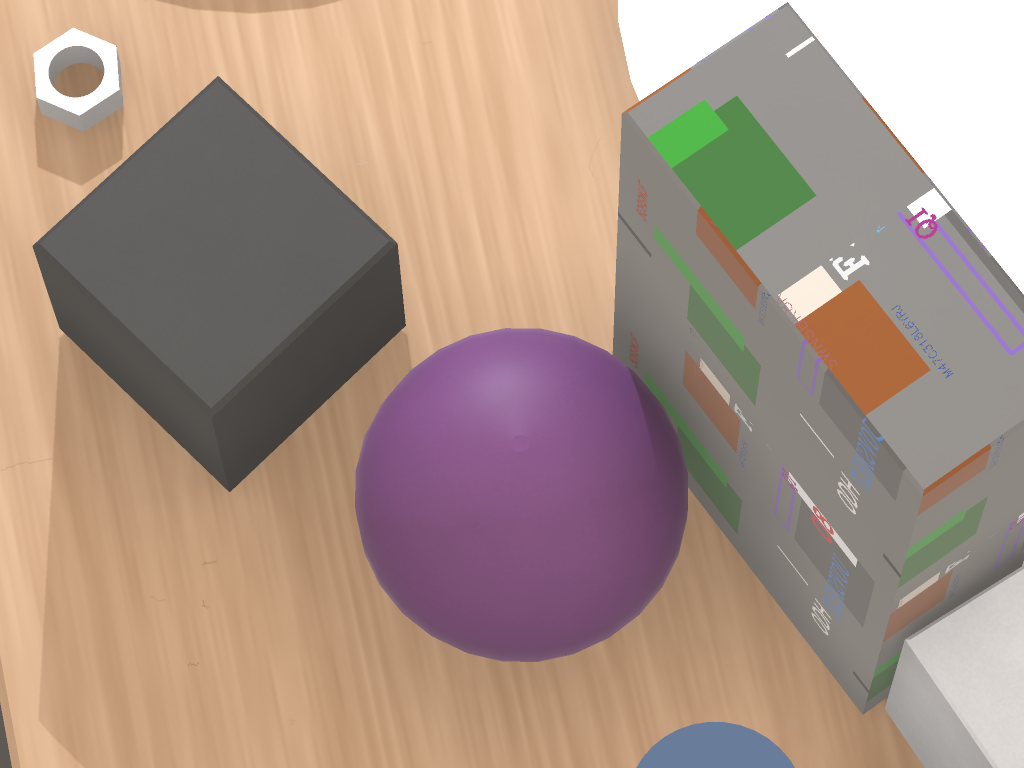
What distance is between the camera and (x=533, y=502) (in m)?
0.89

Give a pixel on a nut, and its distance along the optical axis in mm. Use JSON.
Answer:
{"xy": [66, 56], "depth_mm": 992}

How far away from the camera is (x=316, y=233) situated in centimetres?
92.4

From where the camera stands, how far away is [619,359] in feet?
3.10

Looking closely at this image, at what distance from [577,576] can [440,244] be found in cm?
11.8

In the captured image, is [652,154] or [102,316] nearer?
[652,154]

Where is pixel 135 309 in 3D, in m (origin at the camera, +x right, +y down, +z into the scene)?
(-0.081, -0.016, 0.918)

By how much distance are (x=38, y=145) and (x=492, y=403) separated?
0.15 m

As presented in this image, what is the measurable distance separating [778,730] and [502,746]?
0.06m

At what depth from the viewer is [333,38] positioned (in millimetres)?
999

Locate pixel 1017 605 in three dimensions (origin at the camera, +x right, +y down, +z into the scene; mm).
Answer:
(106, 46, 891)

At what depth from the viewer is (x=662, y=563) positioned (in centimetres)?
91.1

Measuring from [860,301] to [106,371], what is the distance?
0.758 feet

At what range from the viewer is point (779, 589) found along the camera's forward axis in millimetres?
943

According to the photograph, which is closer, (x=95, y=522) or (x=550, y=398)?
(x=550, y=398)

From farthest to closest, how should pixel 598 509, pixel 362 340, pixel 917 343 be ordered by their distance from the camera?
pixel 362 340 → pixel 598 509 → pixel 917 343

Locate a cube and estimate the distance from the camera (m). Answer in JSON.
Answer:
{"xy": [223, 282], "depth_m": 0.920}

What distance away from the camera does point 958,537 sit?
0.84 metres

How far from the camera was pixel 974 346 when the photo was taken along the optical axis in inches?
31.43
